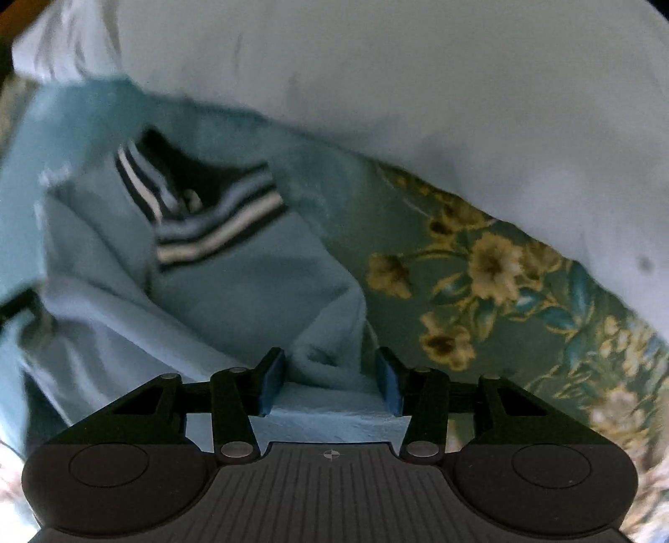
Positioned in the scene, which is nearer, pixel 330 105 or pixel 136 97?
pixel 330 105

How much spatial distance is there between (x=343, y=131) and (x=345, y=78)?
3.3 centimetres

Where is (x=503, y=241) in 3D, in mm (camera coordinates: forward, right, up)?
(173, 107, 28)

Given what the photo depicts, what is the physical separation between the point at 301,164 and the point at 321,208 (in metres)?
0.033

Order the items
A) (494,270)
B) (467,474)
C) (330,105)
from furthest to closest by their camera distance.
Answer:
(494,270) > (330,105) > (467,474)

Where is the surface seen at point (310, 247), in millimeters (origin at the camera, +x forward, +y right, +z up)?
(175, -12, 22)

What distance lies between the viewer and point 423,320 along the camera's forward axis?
0.598ft

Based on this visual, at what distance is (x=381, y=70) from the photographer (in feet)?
0.432

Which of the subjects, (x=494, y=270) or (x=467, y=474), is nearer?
(x=467, y=474)

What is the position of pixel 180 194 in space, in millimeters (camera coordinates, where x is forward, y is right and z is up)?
(187, -101, 62)

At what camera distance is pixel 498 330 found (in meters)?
0.175

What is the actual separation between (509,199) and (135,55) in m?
0.294

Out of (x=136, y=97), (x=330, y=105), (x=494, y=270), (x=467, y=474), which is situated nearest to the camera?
(x=467, y=474)

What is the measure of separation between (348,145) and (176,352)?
15.0cm

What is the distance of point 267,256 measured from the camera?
0.174 meters

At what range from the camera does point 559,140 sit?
116 millimetres

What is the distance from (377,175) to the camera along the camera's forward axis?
18.4 cm

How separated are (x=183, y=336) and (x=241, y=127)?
148mm

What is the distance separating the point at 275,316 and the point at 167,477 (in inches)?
5.18

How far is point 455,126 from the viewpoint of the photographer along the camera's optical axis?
0.434 ft

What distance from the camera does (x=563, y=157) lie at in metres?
0.118

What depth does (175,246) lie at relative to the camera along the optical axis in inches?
7.10

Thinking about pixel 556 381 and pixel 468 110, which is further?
pixel 556 381
